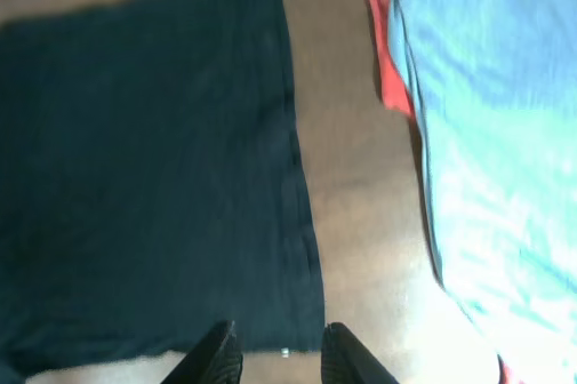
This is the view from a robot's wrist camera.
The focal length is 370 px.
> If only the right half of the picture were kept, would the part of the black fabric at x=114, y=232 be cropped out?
yes
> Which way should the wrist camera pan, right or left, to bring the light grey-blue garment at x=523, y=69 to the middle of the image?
right
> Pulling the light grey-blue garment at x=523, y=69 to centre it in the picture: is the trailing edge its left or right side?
right
